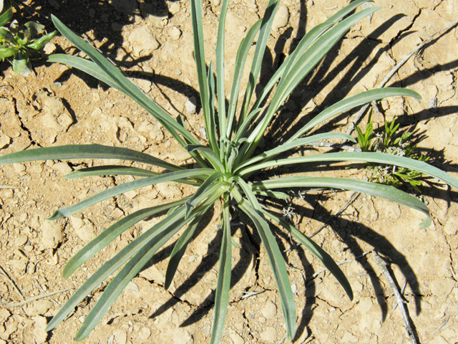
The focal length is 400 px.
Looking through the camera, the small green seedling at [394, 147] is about 12.6 inches away.
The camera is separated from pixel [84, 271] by 12.3 inches.
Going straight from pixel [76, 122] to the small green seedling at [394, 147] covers 10.2 inches.
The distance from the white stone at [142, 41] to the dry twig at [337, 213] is 8.6 inches.
